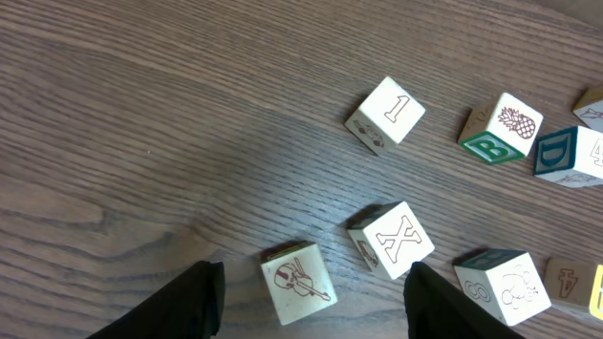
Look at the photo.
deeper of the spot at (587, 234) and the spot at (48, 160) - The spot at (587, 234)
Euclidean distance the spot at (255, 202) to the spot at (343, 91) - 9.5 centimetres
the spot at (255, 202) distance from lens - 18.6 centimetres
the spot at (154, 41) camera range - 19.8 centimetres
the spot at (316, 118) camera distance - 20.3 centimetres
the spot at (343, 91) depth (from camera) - 20.9 centimetres
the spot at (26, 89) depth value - 18.1 centimetres
